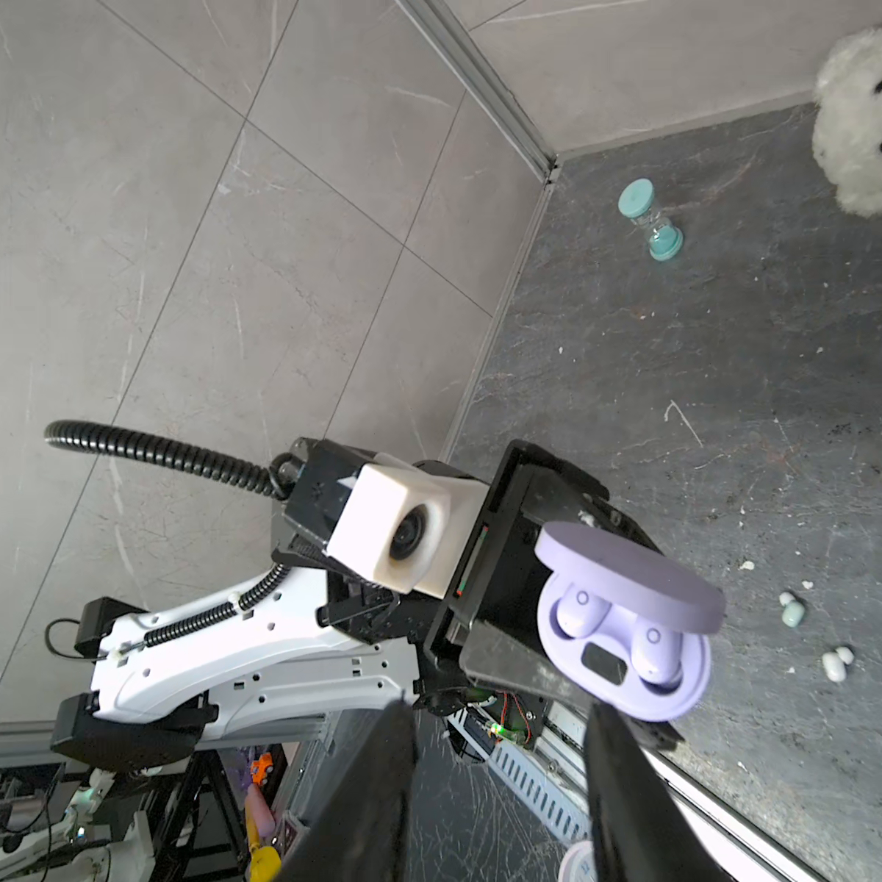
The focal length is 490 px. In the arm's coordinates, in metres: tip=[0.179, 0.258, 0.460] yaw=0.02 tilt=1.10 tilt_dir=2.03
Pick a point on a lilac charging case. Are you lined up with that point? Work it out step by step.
Lilac charging case: pixel (601, 564)
Spot straight below the gripper: (666, 718)
Gap right in the image ≈ 0.002 m
Gap up in the image ≈ 0.037 m
Image right, in the arm's axes = (cos(yaw), sin(yaw)) = (cos(0.02), sin(0.02)) = (1.000, 0.020)
Image up, in the arm's axes = (-sin(yaw), cos(yaw)) = (-0.020, 1.000)
Move = gap right × image right + gap up × image up = 0.002 × (1.000, 0.020) + 0.037 × (-0.020, 1.000) = (0.001, 0.037) m
Goal = tip + move = (0.179, 0.258) + (0.001, 0.037) = (0.180, 0.295) m
Length of the move = √(0.001² + 0.037²) = 0.037 m
Lined up (within 0.02 m)? 0.037 ≥ 0.02, so no
